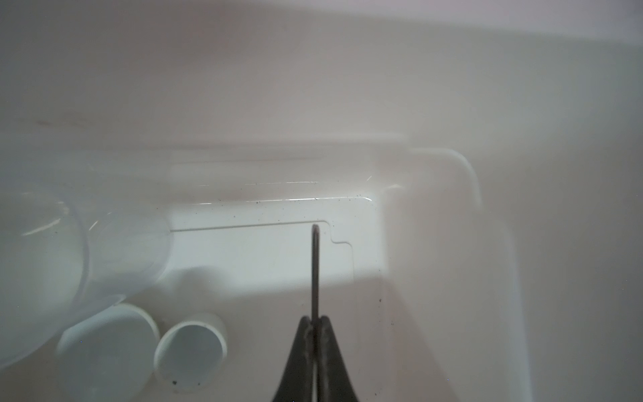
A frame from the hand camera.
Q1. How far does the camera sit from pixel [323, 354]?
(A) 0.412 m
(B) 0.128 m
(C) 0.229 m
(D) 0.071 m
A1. (D) 0.071 m

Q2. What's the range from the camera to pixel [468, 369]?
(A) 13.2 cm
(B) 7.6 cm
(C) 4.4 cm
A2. (A) 13.2 cm

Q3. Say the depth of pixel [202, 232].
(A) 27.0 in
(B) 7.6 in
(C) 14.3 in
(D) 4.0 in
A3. (B) 7.6 in

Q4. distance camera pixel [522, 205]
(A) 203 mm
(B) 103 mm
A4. (B) 103 mm

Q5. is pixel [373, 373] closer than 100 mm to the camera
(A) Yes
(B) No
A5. (B) No

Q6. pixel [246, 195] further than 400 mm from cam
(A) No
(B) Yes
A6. (A) No

